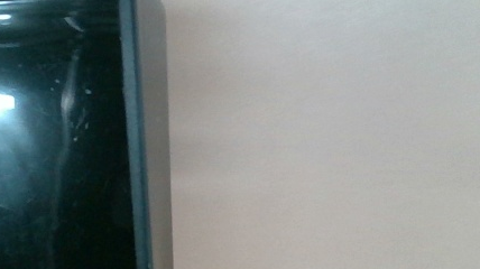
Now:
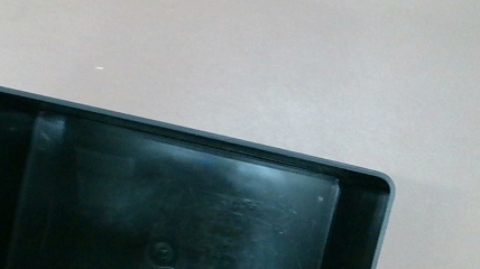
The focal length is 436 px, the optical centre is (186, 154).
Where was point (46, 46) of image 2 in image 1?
out of view
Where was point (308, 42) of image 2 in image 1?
out of view
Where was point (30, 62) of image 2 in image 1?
out of view
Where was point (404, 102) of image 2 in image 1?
out of view
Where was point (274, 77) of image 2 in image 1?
out of view
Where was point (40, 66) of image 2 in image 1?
out of view
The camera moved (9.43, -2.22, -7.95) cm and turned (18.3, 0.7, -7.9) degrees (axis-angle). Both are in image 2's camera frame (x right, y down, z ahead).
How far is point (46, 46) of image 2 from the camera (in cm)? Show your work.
In image 1: out of view, so can't triangulate
Depth by eye: about 41.7 cm
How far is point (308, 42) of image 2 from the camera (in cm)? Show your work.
In image 1: out of view, so can't triangulate
Depth by eye: about 39.9 cm
